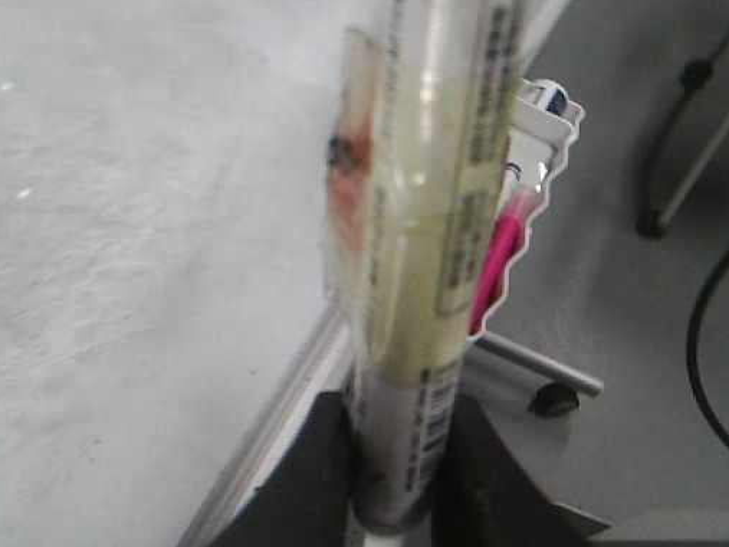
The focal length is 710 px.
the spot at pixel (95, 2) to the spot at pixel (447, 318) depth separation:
0.085 m
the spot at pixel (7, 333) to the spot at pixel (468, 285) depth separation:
0.071 m
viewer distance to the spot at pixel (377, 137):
0.079 m
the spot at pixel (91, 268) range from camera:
0.174 m
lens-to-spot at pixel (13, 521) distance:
0.161 m
